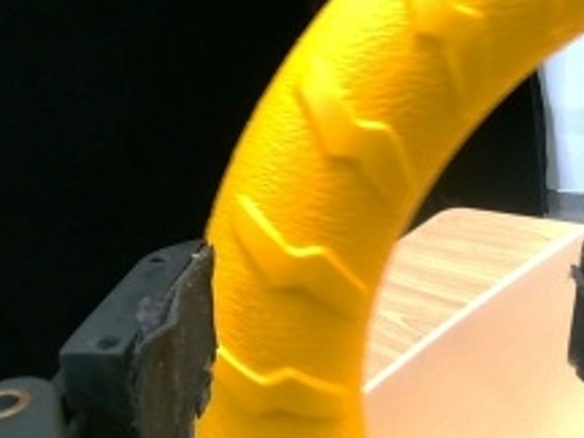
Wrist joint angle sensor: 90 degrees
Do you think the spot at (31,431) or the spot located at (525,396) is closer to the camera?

The spot at (31,431).

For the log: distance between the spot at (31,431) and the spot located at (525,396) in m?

0.226 m.

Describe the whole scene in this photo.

A thick, curved yellow object with raised zigzag ridges fills the middle of the view, next to a dark, worn gripper finger on the left. Behind it on the right is a pale surface with a wood-grain top, and much of the background is black. A bit of a bright, whitish area shows at the right edge.

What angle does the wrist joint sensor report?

90 degrees

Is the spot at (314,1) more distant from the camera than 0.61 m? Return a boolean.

True

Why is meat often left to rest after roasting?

Resting lets the juices settle so the meat stays moist when it is cut.

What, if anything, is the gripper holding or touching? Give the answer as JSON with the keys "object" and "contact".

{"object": "curved yellow ring-like item with raised zigzag ridges", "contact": "appears to be touching the left gripper finger"}

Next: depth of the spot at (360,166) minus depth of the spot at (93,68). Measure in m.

-1.042 m.

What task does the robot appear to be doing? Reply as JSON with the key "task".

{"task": "handling a curved, textured object with the gripper"}

